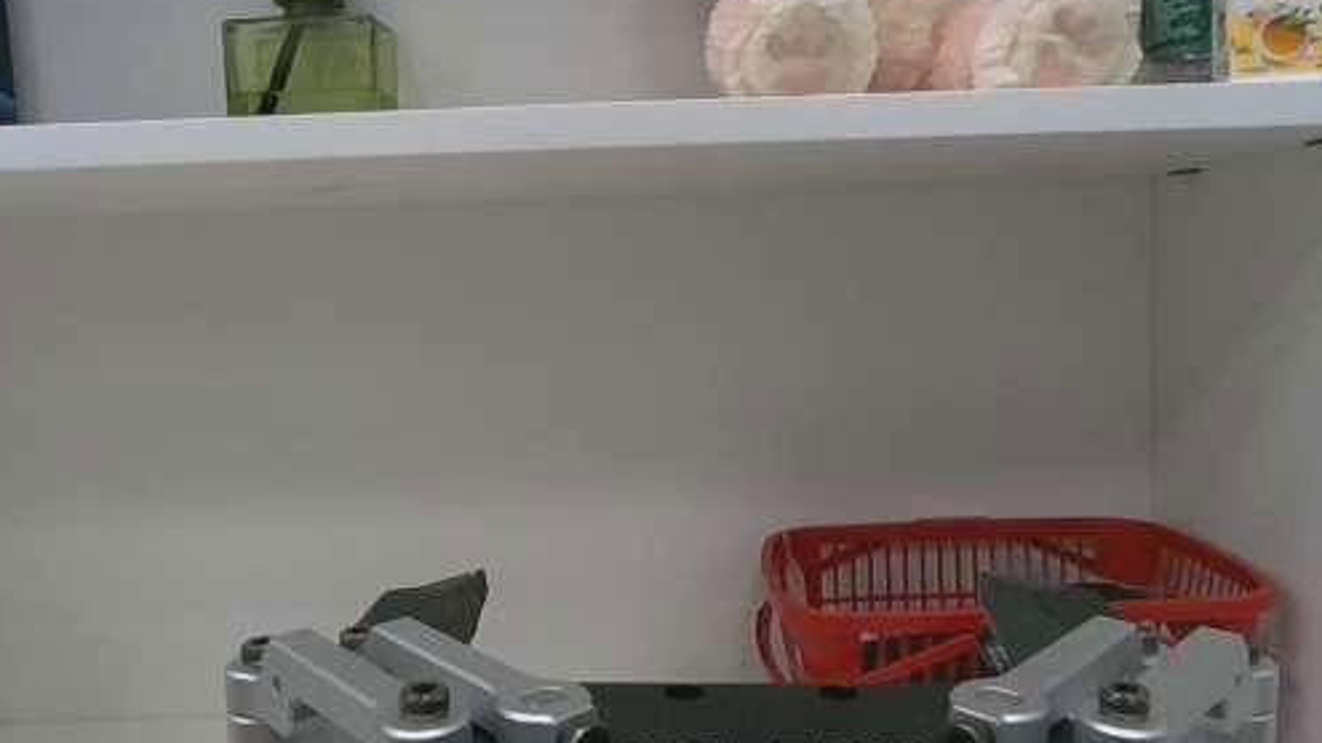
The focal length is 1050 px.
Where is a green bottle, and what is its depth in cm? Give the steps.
Pixel: (319, 57)
Edge pixels: (226, 44), (394, 36)
Size in the image = sqrt((394 - 226)^2 + (44 - 36)^2) = 168 px
Real size ≈ 9.6 cm
Depth = focal length * real size / size in the image = 1050 * 9.6 / 168 = 60.0 cm
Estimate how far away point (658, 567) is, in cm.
66.9
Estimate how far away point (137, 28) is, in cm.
64.4
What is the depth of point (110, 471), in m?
0.667
